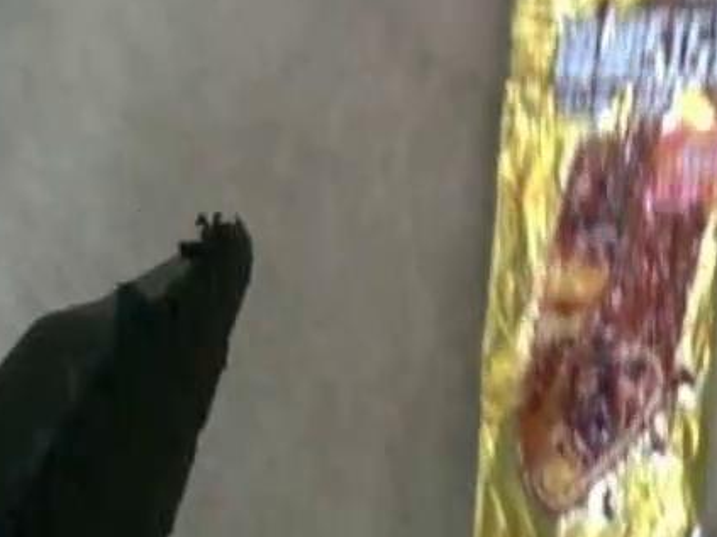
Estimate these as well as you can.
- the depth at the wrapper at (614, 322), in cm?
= 23.8
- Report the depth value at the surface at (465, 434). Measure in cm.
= 25.5
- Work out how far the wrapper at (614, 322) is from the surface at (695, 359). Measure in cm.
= 2.8
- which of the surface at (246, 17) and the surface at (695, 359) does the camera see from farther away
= surface at (246, 17)
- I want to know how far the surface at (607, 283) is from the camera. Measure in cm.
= 24.0
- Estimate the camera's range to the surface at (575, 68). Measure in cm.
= 25.1
